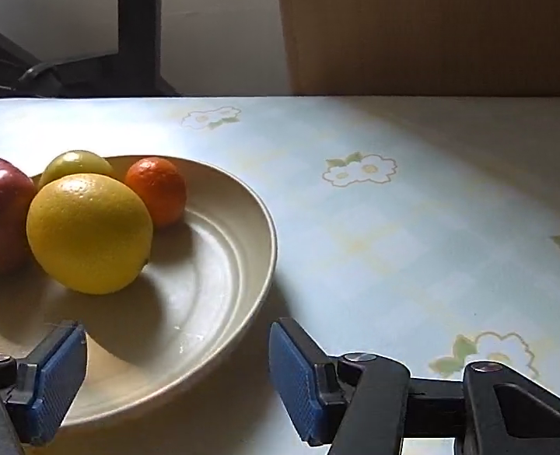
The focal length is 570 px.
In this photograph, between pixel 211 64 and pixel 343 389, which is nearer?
pixel 343 389

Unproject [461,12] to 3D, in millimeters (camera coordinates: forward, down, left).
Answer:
(427, -167, -150)

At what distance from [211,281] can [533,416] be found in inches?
8.31

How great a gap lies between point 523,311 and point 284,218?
14.3cm

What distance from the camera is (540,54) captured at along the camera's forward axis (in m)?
0.44

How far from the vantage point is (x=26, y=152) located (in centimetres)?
42.7

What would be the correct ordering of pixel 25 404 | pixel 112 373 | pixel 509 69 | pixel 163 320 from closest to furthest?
1. pixel 25 404
2. pixel 112 373
3. pixel 163 320
4. pixel 509 69

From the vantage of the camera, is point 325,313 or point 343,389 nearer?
point 343,389

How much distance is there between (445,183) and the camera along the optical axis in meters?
0.34

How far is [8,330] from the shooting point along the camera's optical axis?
0.872ft

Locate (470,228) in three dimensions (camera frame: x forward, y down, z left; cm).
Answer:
(30.5, 0.1, -10.5)

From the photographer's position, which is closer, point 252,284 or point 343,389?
point 343,389

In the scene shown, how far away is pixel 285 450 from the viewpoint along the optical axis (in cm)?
21.1

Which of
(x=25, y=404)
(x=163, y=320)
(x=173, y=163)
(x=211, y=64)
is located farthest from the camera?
(x=211, y=64)

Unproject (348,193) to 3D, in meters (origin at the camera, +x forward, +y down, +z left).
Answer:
(0.342, -0.020, -0.041)

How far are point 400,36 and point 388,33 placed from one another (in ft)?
0.03

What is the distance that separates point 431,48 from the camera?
1.480 feet

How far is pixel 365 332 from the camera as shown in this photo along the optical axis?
0.839 feet

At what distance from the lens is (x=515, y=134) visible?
0.38 m

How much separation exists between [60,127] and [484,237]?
34.6 cm

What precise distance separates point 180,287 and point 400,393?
0.670ft

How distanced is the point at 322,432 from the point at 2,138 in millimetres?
446

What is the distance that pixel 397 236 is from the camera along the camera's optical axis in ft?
1.00
